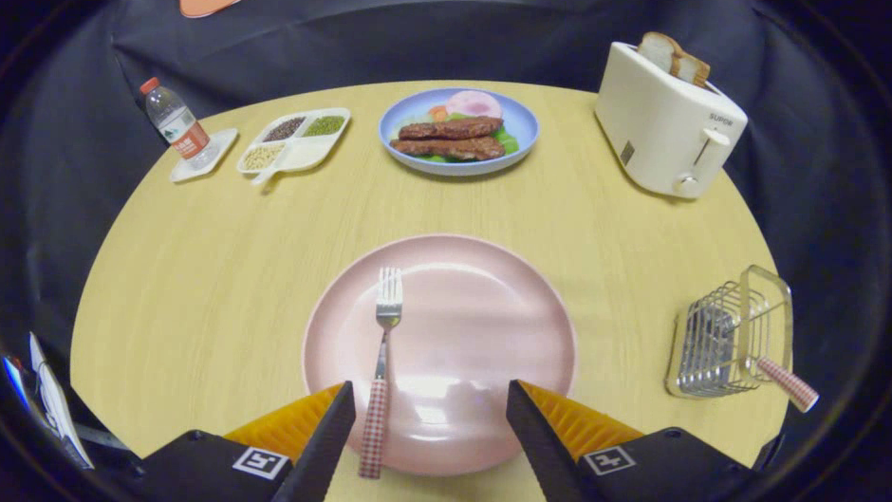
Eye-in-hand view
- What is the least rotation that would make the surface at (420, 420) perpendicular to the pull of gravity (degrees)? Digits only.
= 2
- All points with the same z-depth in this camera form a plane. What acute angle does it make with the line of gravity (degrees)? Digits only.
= 58
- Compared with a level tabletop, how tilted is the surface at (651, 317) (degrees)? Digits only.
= 0
